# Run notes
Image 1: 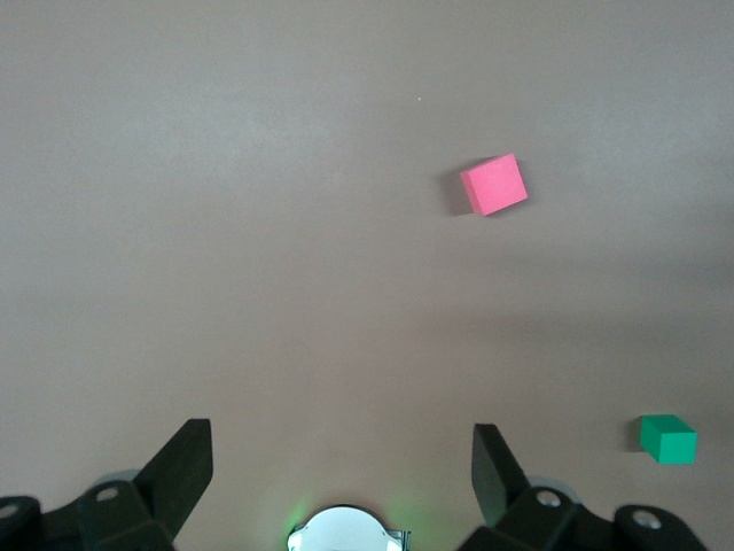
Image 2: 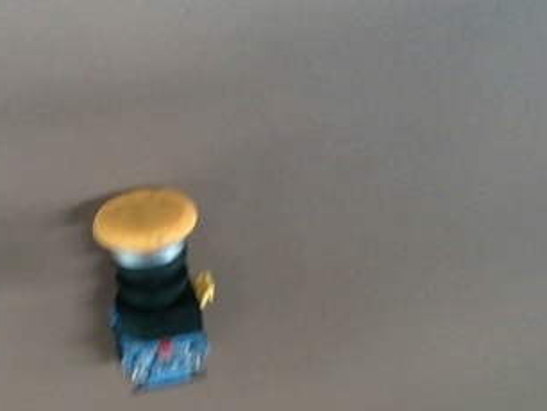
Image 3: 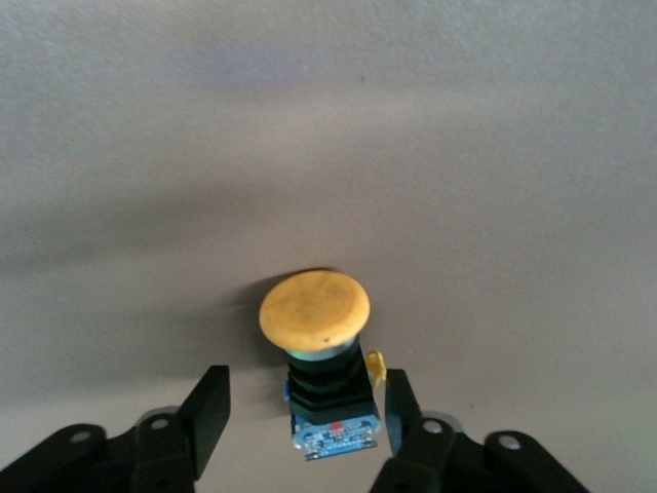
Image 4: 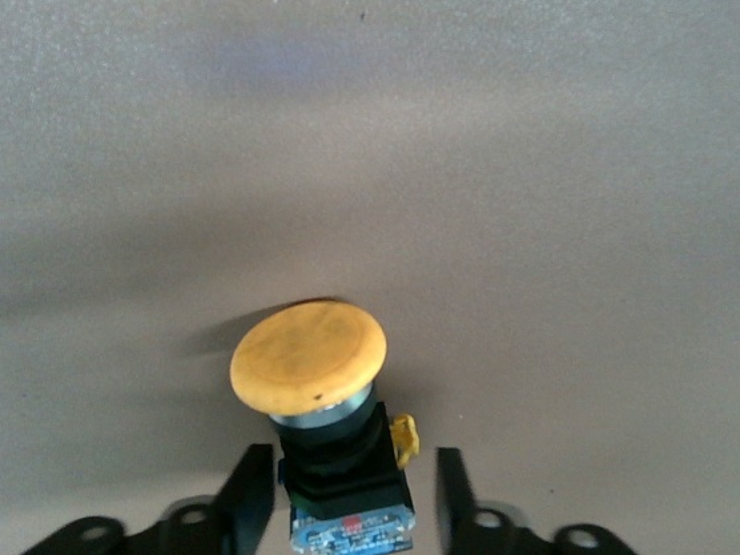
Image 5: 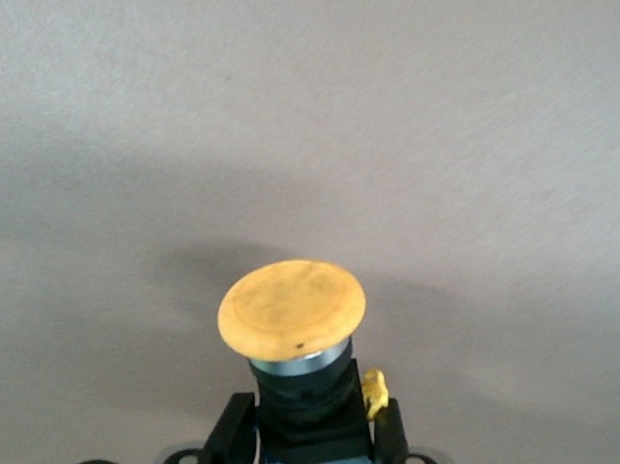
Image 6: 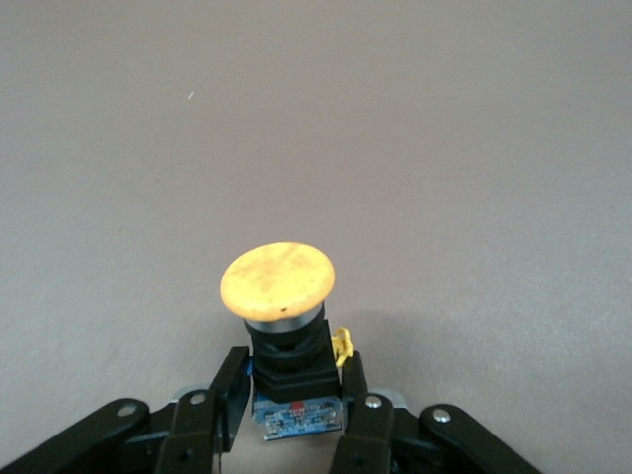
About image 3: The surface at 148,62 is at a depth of 0.111 metres.
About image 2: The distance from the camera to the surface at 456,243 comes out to 0.335 metres.
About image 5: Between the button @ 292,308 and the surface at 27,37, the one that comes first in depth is the button @ 292,308.
